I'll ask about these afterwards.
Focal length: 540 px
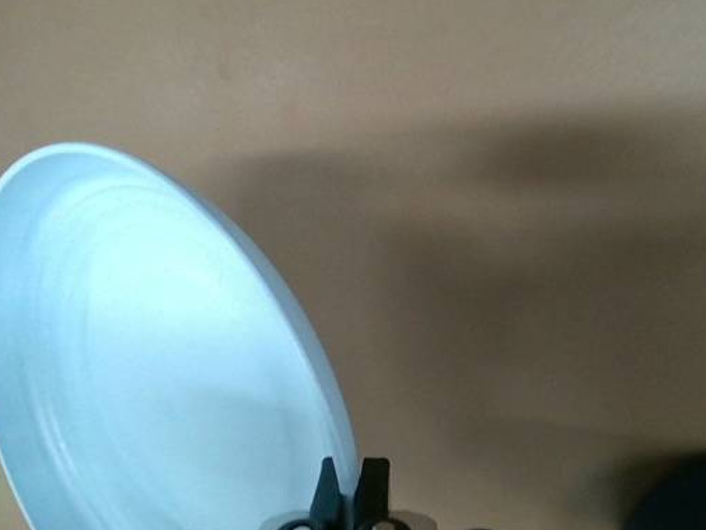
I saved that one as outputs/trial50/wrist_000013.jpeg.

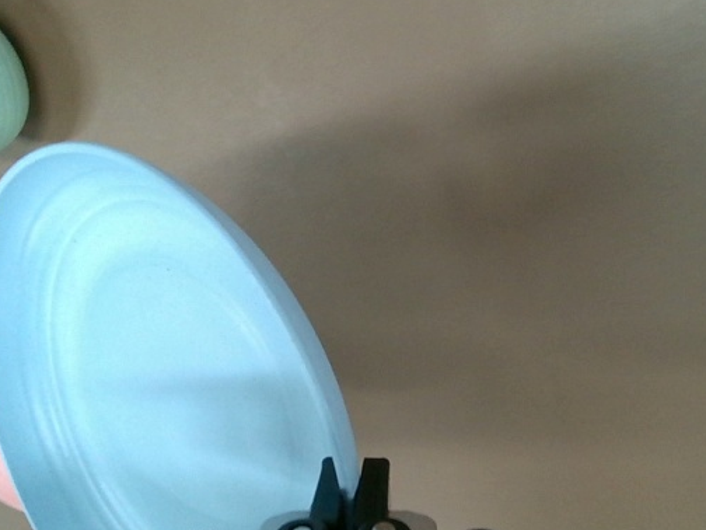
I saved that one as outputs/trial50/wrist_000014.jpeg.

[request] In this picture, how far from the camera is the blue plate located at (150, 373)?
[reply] approximately 218 mm
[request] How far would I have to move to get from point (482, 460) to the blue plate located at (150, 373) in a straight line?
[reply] approximately 307 mm
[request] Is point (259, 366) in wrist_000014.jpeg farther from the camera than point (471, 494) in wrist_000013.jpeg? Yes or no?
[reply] no
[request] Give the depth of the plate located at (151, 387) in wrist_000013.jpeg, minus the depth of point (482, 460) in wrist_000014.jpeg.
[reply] -213 mm
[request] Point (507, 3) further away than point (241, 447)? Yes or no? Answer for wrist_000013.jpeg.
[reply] yes
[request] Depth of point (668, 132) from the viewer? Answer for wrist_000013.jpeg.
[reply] approximately 222 mm
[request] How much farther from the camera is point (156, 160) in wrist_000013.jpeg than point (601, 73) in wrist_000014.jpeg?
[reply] 77 mm
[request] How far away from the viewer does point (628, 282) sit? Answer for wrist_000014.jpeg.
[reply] approximately 336 mm
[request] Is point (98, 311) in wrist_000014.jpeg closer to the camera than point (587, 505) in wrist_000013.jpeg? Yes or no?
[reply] yes
